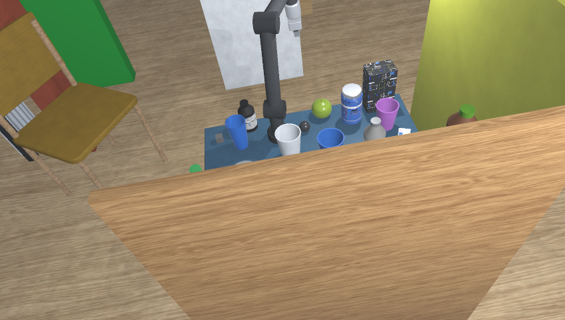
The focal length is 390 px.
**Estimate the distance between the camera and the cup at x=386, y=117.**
1.27 meters

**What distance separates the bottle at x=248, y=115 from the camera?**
1.35 meters

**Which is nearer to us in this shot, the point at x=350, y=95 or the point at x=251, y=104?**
The point at x=350, y=95

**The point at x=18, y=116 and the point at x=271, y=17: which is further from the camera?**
The point at x=18, y=116

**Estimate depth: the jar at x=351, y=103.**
1.29 meters

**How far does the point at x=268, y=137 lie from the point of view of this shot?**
1.35 meters

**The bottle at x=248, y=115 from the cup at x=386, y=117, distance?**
0.46 meters

